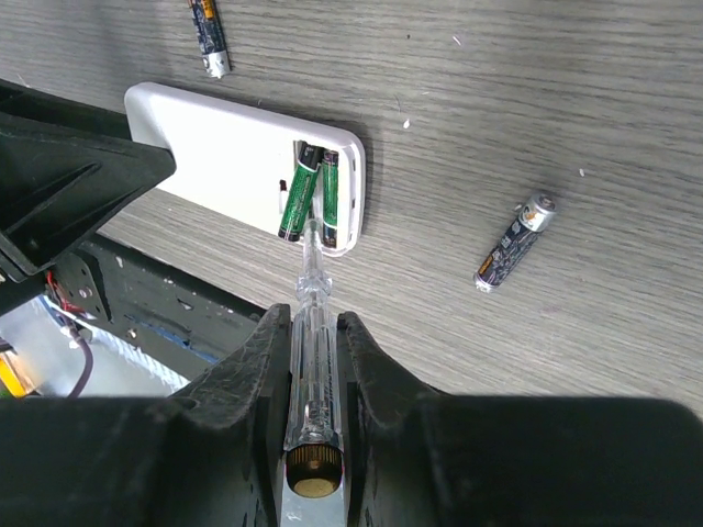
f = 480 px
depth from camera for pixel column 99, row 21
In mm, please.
232

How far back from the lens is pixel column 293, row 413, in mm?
100

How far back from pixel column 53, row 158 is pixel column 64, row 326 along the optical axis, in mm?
303

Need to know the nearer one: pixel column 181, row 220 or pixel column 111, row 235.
pixel column 181, row 220

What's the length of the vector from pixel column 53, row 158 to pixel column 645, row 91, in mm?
210

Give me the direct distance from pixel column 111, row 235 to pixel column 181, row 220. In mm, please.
95

